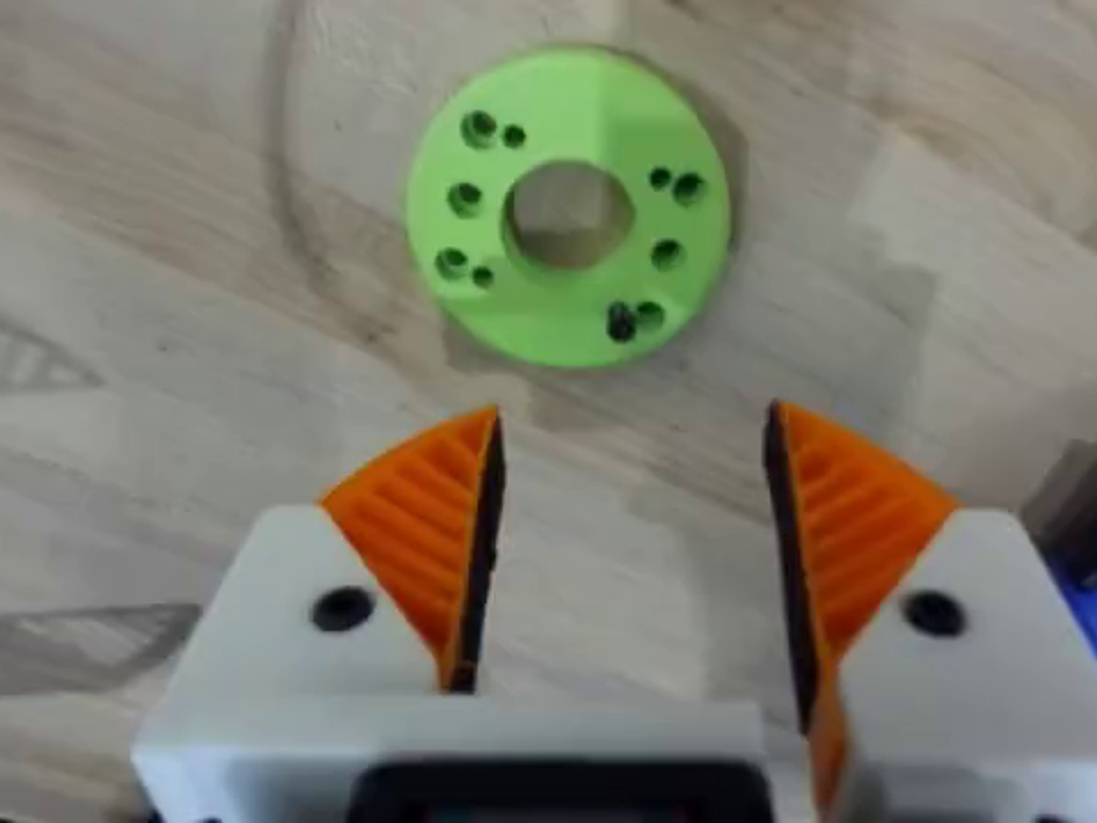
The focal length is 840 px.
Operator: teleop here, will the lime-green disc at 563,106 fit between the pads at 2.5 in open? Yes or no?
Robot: no
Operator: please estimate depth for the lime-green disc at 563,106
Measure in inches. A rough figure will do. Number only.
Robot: 8
